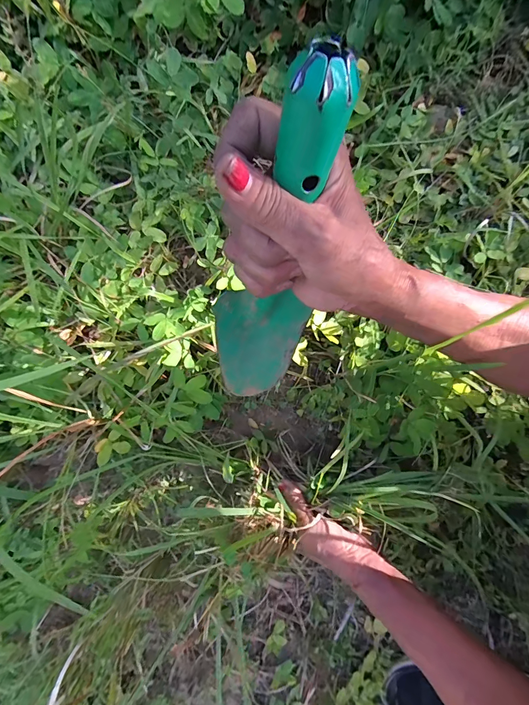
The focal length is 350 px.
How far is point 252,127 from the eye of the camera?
147 mm

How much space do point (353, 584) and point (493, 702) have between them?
115 mm

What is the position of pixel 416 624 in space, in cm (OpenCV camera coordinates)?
(12.6, 22.5, 28.8)

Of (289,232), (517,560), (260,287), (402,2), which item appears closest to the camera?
(289,232)

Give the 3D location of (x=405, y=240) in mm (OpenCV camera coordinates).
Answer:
(159, -126, 392)

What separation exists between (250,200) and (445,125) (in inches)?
14.96

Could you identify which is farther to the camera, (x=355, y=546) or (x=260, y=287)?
(x=355, y=546)

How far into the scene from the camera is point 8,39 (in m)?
0.363

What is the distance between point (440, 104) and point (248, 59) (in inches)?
9.00

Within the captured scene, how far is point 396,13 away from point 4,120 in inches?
17.50

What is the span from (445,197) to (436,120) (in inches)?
3.72

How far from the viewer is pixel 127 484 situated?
36.1 cm

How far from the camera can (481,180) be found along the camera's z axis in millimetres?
387

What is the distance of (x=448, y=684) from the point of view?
0.855ft

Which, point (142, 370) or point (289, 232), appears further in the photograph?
point (142, 370)

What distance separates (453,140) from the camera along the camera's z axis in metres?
0.389

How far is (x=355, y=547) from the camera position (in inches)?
12.93

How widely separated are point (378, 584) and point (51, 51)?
2.041 feet

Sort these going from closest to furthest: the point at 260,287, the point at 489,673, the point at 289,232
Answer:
the point at 289,232 → the point at 260,287 → the point at 489,673

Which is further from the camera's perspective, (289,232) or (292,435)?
(292,435)

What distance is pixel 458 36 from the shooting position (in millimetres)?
378

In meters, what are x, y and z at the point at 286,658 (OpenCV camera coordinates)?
(0.031, 0.423, 0.480)

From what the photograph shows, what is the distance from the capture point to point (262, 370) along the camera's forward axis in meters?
0.312
